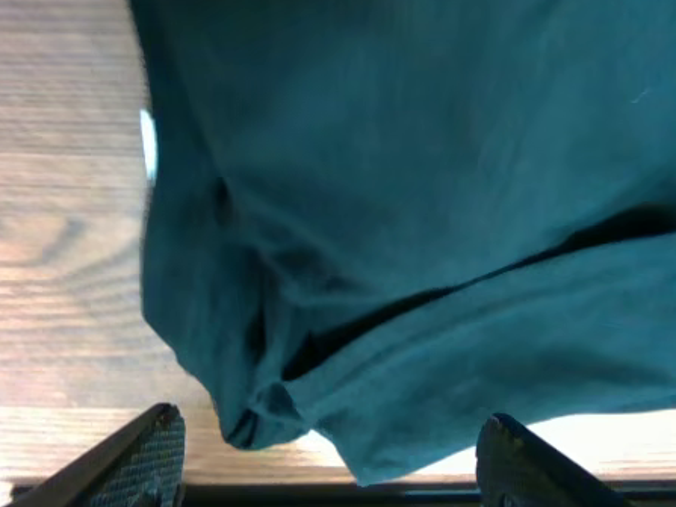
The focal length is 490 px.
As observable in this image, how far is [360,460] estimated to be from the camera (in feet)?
0.90

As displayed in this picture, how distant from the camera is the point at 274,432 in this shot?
25.8 cm

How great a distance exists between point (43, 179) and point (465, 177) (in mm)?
148

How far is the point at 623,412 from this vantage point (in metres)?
0.26

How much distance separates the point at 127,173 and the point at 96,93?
29mm

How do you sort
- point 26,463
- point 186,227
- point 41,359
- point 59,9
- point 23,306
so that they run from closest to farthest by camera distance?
point 59,9 → point 186,227 → point 23,306 → point 41,359 → point 26,463

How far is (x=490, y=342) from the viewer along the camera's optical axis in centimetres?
22.9

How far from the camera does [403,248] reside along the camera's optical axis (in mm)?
190

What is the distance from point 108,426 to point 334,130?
21.3 cm

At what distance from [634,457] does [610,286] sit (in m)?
0.16

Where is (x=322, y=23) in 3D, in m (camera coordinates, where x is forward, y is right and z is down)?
(0.141, -0.004, -0.066)

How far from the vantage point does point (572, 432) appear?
282 millimetres

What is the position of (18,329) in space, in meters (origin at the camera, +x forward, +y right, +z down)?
(0.218, -0.144, 0.034)

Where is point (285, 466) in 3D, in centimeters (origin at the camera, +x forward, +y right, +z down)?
(30.0, -3.3, 13.1)

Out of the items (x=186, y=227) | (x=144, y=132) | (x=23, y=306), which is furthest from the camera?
(x=23, y=306)

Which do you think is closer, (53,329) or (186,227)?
(186,227)

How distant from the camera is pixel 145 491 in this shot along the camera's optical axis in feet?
0.26

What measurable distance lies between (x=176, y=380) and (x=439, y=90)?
18.4cm

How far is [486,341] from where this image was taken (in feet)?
0.75

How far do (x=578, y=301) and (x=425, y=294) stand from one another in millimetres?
67

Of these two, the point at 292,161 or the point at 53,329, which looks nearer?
the point at 292,161

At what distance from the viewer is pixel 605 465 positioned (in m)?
0.31
